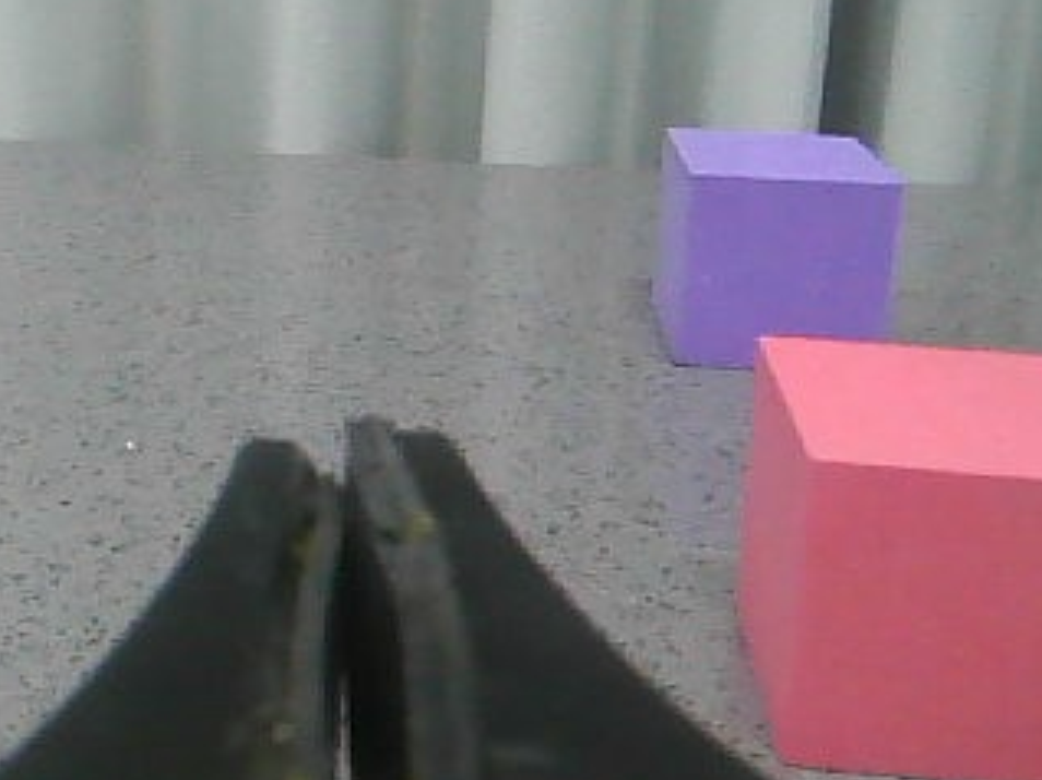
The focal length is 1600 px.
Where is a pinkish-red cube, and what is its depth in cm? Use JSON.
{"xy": [948, 509], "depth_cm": 27.7}
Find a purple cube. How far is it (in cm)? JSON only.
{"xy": [781, 224], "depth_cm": 47.1}
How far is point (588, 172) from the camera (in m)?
0.708
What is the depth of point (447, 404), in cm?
44.9
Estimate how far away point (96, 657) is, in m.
0.320
